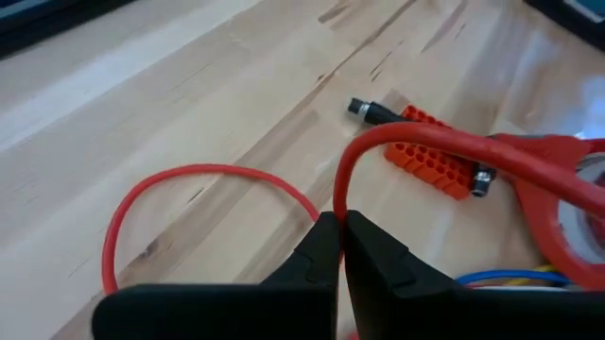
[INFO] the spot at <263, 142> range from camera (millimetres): 194
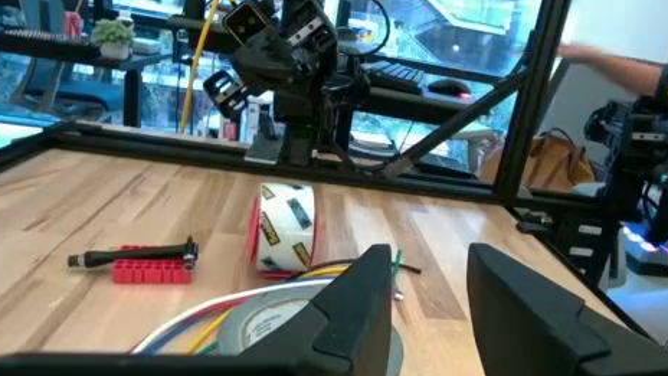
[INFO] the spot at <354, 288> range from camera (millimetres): 78
